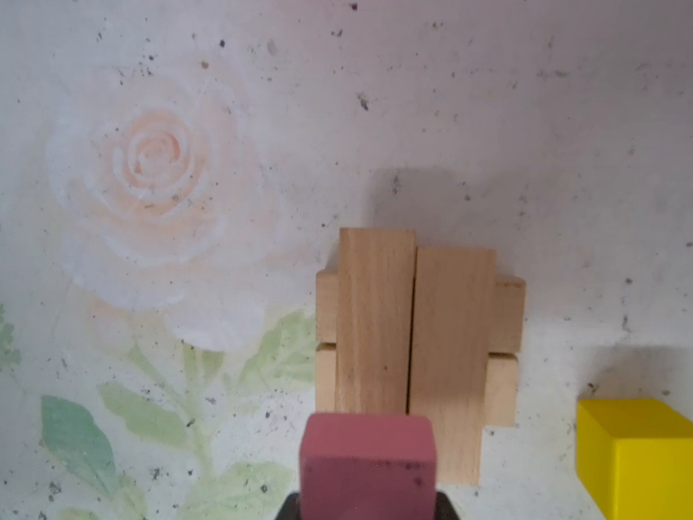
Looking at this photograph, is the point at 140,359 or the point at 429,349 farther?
the point at 140,359

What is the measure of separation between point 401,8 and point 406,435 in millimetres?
136

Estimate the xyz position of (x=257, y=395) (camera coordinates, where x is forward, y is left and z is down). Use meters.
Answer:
(0.164, 0.038, 0.056)

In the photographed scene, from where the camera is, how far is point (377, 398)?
0.13m

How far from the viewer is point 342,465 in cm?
7.5

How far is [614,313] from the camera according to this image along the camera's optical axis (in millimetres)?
137

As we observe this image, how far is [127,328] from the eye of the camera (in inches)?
6.74

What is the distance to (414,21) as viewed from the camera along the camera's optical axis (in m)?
0.14

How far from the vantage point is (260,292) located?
16.0cm

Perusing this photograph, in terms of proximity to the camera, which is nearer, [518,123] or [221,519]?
[518,123]

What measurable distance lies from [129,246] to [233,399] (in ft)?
0.25

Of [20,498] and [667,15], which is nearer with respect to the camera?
[667,15]

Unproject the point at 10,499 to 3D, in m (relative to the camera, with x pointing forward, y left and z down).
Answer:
(0.190, 0.168, 0.112)

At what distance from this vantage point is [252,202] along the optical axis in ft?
0.52

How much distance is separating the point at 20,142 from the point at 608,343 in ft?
0.82

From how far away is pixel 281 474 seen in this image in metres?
0.16

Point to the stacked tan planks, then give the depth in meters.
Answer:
(415, 336), 0.122 meters

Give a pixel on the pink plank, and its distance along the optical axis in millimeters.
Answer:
(366, 461), 74 millimeters

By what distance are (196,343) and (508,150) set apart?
146 mm
